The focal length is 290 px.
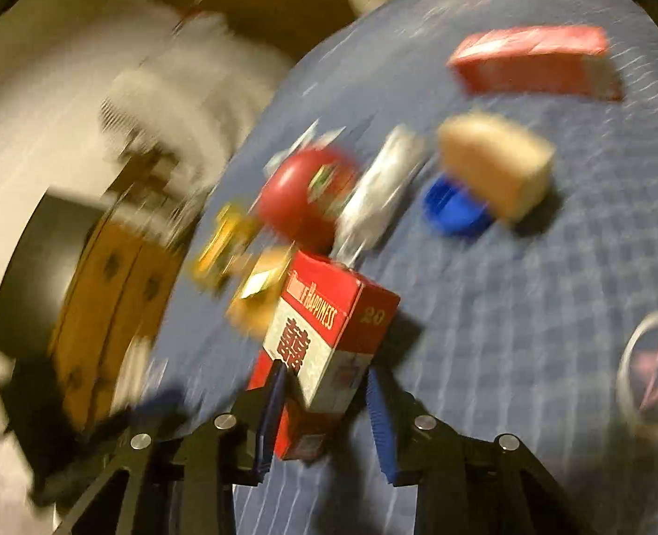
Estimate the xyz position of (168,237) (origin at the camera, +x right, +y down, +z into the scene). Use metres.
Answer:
(-0.694, -0.144, 1.109)

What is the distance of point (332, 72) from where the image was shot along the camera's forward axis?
518 mm

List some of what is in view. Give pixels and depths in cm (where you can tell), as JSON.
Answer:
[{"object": "white crumpled wrapper", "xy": [382, 192], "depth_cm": 17.6}, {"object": "blue bottle cap", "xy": [454, 207]}]

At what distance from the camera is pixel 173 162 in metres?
1.341

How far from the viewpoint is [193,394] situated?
0.260 metres

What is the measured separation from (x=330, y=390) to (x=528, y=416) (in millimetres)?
85

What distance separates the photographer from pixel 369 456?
4.77 inches

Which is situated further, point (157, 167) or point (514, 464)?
point (157, 167)

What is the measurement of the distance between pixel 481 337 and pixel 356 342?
0.061m

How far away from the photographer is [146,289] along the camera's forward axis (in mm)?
894

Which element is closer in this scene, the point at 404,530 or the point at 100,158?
the point at 404,530

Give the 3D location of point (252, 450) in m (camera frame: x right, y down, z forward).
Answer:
(-0.020, 0.048, 0.063)

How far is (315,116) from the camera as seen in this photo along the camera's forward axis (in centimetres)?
43.0

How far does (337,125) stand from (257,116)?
1185mm

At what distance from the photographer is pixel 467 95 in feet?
0.657

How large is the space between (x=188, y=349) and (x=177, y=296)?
0.179 metres

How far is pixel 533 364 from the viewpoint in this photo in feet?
0.306

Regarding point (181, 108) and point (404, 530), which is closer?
point (404, 530)
